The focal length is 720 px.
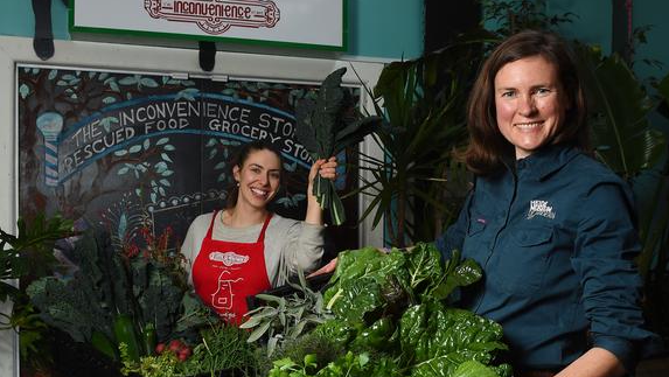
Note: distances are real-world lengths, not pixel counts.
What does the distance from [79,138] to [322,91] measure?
5.29 feet

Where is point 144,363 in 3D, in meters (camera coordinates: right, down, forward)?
(-0.51, 0.47, 1.92)

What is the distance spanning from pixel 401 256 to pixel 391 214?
2056 millimetres

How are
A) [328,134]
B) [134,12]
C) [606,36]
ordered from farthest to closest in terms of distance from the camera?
[606,36] > [134,12] > [328,134]

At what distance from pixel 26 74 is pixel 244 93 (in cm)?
99

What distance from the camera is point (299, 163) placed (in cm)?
362

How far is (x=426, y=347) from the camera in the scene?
1550mm

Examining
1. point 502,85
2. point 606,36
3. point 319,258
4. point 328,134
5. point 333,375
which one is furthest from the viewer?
point 606,36

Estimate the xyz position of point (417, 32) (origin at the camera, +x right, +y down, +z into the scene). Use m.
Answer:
(0.45, -0.84, 3.86)

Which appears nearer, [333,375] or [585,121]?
[333,375]

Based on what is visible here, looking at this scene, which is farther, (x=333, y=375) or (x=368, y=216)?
(x=368, y=216)

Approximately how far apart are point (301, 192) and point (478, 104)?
187 centimetres

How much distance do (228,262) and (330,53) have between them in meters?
1.21

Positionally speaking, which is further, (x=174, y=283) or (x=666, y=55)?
(x=666, y=55)

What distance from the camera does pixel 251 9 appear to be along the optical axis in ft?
11.4

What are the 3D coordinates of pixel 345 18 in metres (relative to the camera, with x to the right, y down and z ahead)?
(0.05, -0.86, 3.62)

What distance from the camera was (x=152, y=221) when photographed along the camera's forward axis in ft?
11.1

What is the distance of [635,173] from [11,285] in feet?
9.58

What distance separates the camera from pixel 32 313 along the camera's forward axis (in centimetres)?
292

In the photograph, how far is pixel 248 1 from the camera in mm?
3471

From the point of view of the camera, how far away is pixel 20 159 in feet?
10.5

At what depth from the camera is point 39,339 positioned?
9.48 ft

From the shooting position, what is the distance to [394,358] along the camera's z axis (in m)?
1.54
